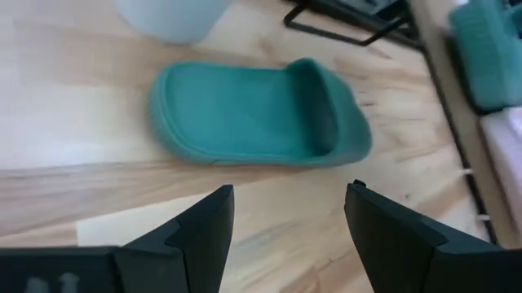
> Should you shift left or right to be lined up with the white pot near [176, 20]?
left
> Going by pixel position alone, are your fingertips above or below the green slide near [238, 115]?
Below
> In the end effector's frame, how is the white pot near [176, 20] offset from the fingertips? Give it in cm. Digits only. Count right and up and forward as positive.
[-7.8, 8.0, 12.7]
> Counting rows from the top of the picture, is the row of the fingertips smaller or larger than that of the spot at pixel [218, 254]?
Smaller
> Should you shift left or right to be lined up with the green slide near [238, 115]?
left
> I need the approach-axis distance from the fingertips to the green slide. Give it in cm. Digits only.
12.8
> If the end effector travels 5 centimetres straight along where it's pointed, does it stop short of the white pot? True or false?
True
